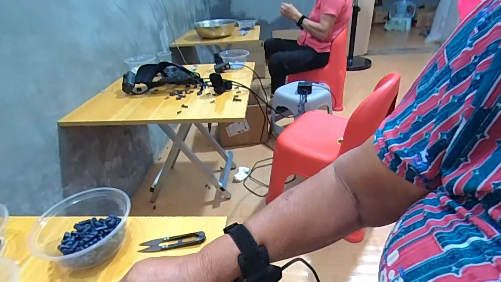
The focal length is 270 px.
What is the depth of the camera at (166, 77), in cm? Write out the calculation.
Opposite edges: (121, 86), (198, 74)
Physical size ≈ 29.7 cm
Apparent size = √((198 - 121)² + (86 - 74)²) = 78 px
Depth = focal length × physical size / apparent size = 270 × 29.7 / 78 = 102.8 cm
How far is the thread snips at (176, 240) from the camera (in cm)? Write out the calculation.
Opposite edges: (140, 250), (206, 238)
Physical size ≈ 10.5 cm
Apparent size = √((206 - 140)² + (250 - 238)²) = 67 px
Depth = focal length × physical size / apparent size = 270 × 10.5 / 67 = 42.3 cm
